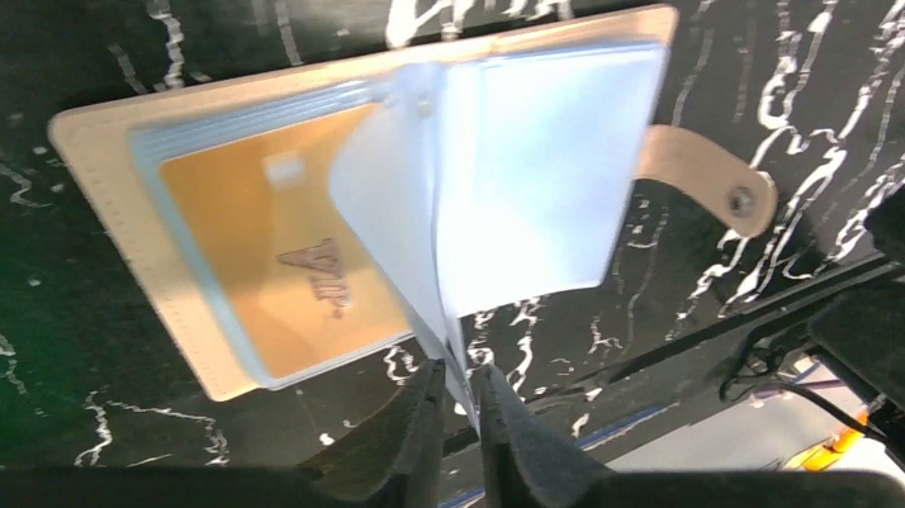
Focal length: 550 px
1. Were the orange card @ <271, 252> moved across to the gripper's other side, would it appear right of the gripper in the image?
yes
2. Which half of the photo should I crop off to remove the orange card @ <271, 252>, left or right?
left
